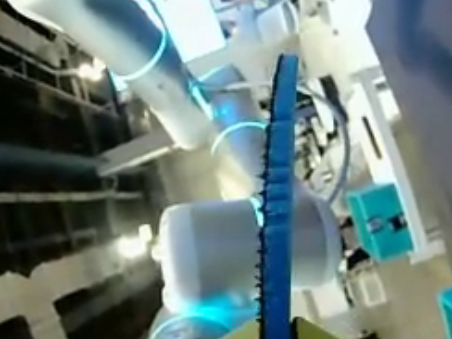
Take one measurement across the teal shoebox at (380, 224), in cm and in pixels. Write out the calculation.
True span ≈ 30.2 cm
Edge pixels: (369, 187), (391, 257)
Span in pixels = sqrt((391 - 369)^2 + (257 - 187)^2) = 73 px
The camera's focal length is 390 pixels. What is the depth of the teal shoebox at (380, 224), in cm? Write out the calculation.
Distance = focal length * true span / span in pixels = 390 * 30.2 / 73 = 161.3 cm
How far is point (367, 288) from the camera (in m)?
6.902
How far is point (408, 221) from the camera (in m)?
1.463
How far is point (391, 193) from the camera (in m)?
1.529
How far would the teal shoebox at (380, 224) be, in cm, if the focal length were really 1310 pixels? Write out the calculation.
Distance = focal length * true span / span in pixels = 1310 * 30.2 / 73 = 541.9 cm
